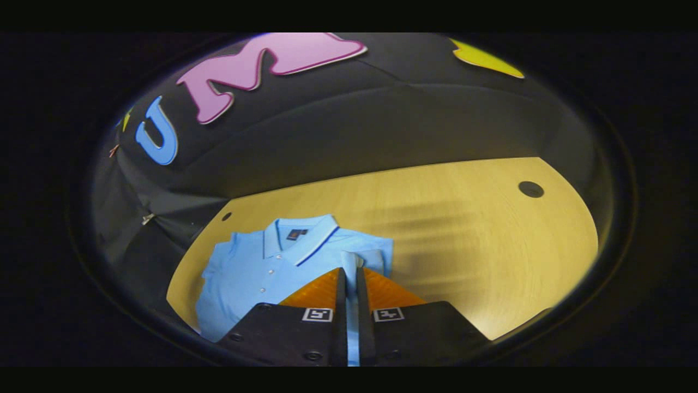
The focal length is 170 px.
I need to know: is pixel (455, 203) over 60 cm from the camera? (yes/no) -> No.
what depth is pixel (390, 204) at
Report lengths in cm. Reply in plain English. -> Pixel (390, 204) lies at roughly 28.9 cm from the camera.
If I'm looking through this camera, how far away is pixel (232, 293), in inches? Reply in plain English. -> The z-distance from the camera to pixel (232, 293) is 9.1 in.
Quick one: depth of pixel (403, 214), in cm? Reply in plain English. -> In camera coordinates, pixel (403, 214) has a depth of 26.1 cm.
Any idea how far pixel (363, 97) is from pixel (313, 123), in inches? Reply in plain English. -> The distance separating pixel (363, 97) and pixel (313, 123) is roughly 4.3 in.
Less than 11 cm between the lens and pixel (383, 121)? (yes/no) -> No.
